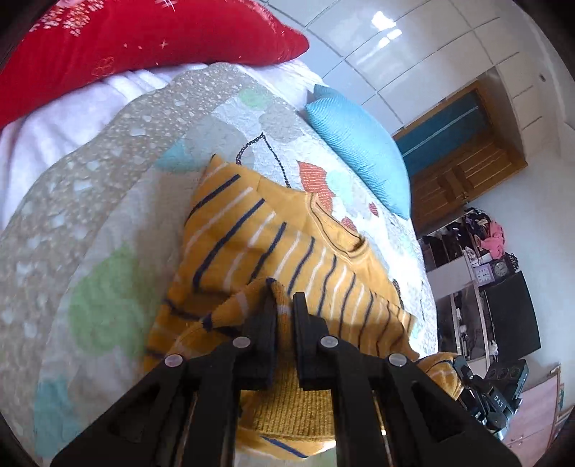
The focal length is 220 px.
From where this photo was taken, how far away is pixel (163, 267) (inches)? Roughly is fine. 7
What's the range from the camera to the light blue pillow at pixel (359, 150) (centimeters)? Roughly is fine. 48
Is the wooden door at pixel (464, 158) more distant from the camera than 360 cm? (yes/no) no
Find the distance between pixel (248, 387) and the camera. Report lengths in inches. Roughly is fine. 3
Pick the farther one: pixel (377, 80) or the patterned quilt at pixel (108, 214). pixel (377, 80)
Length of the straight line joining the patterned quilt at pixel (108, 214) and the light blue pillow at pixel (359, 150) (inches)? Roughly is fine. 20
